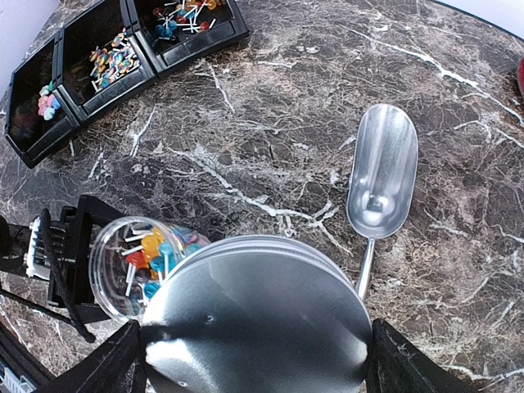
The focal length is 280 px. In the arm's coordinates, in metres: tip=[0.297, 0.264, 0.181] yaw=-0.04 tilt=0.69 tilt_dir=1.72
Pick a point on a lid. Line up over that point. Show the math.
Lid: at (254, 315)
Where the gripper would land: (255, 339)
Offset right in the image ≈ 0.002 m
Offset up in the image ≈ 0.012 m
Image right, in the arm's axes = (cos(yaw), sin(yaw)) = (cos(-0.04), sin(-0.04)) = (0.999, -0.040)
Image up, in the arm's axes = (-sin(yaw), cos(yaw)) = (0.040, 0.999)
Move = offset right · image right + offset up · image up = 0.002 · (0.999, -0.040) + 0.012 · (0.040, 0.999) = (0.002, 0.012) m
Target = tip + move = (0.297, 0.264) + (0.002, 0.012) = (0.299, 0.276) m
Distance to move = √(0.002² + 0.012²) = 0.012 m
Already lined up (within 0.02 m)? 0.012 < 0.02, so yes
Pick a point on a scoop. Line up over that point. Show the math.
Scoop: at (383, 176)
Where the gripper would land: (255, 339)
Offset right in the image ≈ 0.088 m
Offset up in the image ≈ 0.094 m
Image right, in the arm's axes = (cos(yaw), sin(yaw)) = (cos(-0.04), sin(-0.04)) = (0.999, -0.040)
Image up, in the arm's axes = (-sin(yaw), cos(yaw)) = (0.040, 0.999)
Move = offset right · image right + offset up · image up = 0.088 · (0.999, -0.040) + 0.094 · (0.040, 0.999) = (0.092, 0.090) m
Target = tip + move = (0.297, 0.264) + (0.092, 0.090) = (0.389, 0.354) m
Distance to move = √(0.092² + 0.090²) = 0.129 m
Already lined up (within 0.02 m)? 0.129 ≥ 0.02, so no
